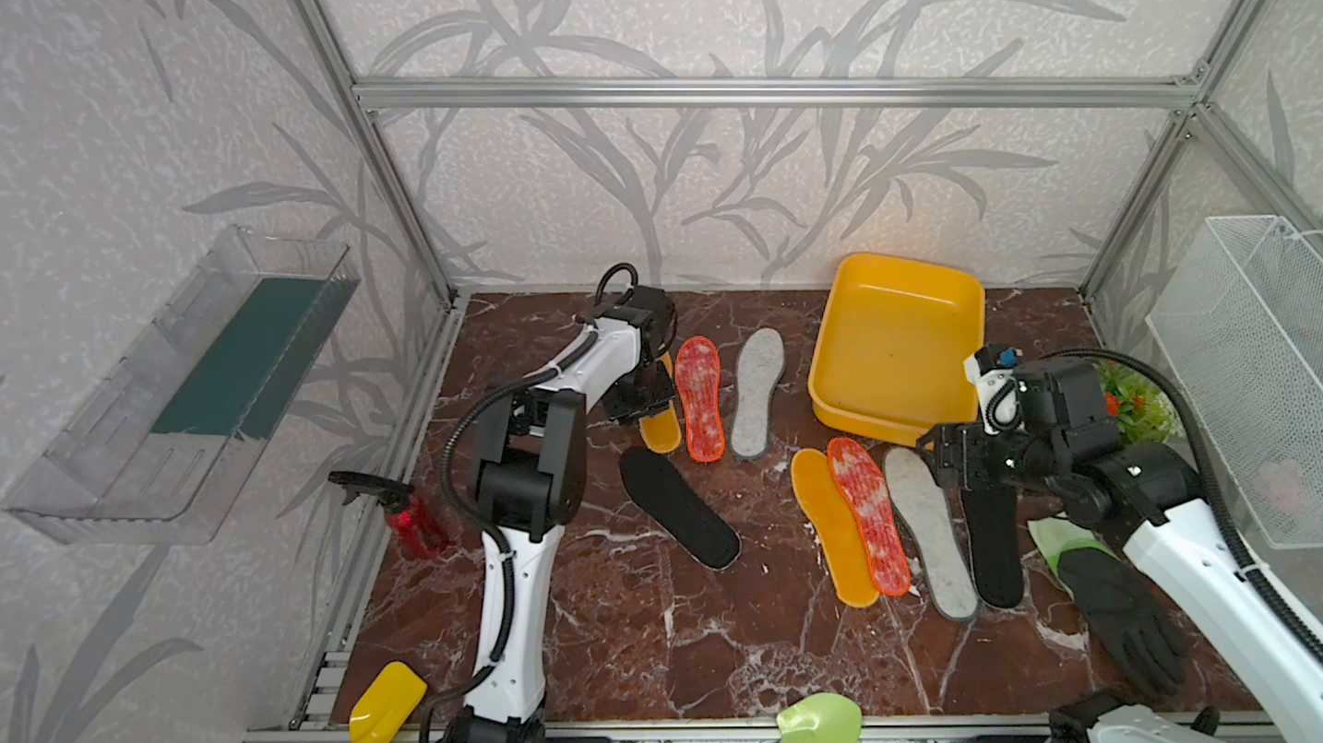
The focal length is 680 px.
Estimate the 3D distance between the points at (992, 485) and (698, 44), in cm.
68.1
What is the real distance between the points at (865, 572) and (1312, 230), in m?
0.66
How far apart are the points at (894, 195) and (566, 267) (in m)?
0.60
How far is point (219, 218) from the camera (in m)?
0.75
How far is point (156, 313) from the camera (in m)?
0.67
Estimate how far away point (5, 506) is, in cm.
52.7
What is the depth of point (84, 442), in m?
0.59
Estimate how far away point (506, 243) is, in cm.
118.7
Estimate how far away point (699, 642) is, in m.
0.84
